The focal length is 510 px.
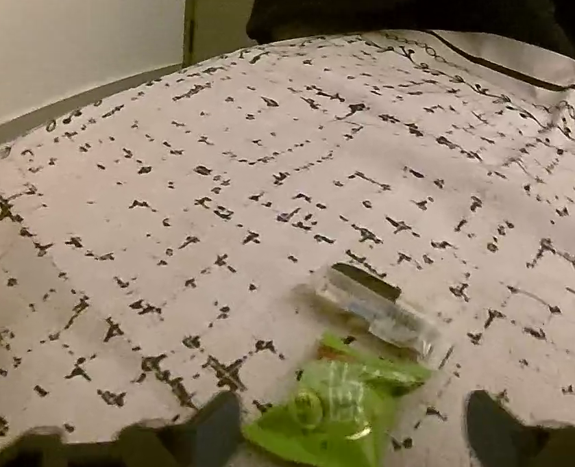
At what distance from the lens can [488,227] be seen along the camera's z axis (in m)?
0.24

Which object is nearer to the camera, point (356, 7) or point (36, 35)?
point (356, 7)

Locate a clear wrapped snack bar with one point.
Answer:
(372, 312)

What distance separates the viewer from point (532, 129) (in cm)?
33.6

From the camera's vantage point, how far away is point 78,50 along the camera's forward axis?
1176mm

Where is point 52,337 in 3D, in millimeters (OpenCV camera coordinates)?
(-94, 39, 185)

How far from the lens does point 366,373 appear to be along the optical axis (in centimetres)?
15.4

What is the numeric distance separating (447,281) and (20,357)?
0.18 metres

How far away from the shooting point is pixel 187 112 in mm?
313

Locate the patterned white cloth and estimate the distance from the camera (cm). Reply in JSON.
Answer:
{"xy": [225, 206], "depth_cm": 24.9}

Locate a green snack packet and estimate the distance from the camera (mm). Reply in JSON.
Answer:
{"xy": [338, 415], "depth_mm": 142}

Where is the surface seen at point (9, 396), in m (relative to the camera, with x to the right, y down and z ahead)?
(-0.105, 0.057, 0.162)

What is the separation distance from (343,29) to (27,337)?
1.308ft

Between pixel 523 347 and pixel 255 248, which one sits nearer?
pixel 523 347

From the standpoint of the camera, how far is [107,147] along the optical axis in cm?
28.4

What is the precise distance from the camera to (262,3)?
520mm

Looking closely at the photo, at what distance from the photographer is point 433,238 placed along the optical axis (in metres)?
0.24

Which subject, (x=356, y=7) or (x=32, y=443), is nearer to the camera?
(x=32, y=443)

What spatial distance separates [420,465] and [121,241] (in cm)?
16.0

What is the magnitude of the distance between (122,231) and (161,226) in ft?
0.06
